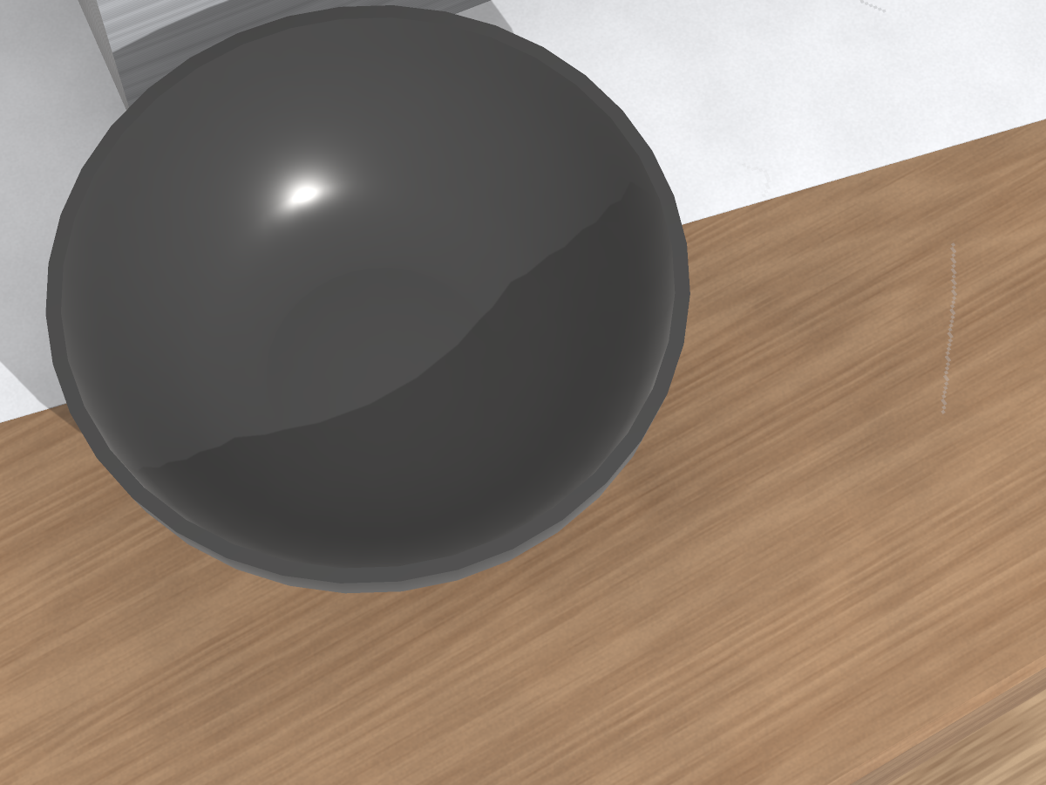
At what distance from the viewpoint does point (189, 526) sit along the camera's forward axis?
0.454 meters

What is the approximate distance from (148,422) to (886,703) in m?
0.161

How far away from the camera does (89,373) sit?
48.1cm

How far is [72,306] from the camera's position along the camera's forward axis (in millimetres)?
480

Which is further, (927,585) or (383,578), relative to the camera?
(927,585)

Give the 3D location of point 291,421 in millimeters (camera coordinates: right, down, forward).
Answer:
(-49, 6, 510)

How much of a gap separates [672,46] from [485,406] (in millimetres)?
101

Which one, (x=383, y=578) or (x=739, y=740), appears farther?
(x=739, y=740)

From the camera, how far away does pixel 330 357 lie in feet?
1.694

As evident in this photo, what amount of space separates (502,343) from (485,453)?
0.085 ft

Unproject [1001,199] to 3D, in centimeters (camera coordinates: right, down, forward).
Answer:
(10.6, -4.3, 53.6)

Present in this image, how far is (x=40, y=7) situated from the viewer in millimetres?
557

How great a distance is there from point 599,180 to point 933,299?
3.18 inches

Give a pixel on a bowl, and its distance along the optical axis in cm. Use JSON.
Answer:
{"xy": [368, 297], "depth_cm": 52.2}

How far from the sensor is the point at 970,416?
51.5 centimetres

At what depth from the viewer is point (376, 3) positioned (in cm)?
53.8

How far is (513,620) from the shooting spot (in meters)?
0.497

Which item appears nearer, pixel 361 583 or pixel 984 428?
pixel 361 583
